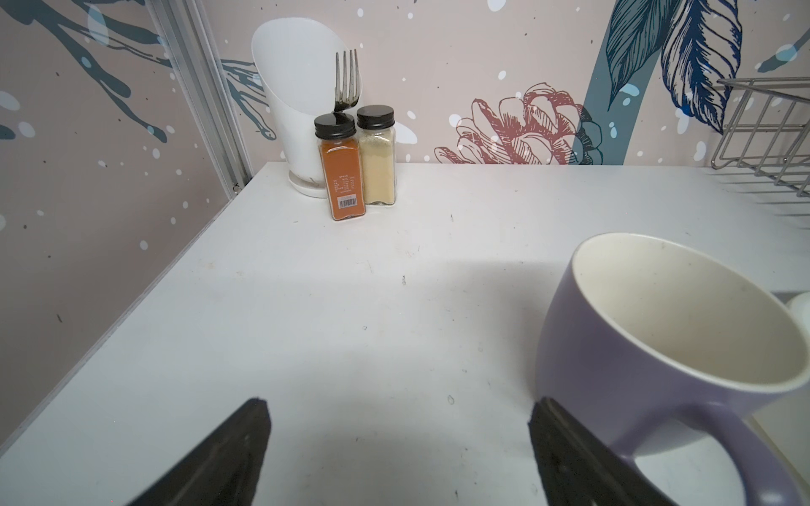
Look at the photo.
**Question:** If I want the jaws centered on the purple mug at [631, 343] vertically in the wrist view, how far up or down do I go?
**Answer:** Up by 10 millimeters

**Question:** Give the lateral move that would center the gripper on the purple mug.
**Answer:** Right by 87 millimeters

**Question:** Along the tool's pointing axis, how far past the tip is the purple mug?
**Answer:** Approximately 17 millimeters

